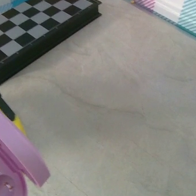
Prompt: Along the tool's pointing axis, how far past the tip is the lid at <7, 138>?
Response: Approx. 1.1 centimetres.

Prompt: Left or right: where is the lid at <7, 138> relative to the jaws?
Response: Left.

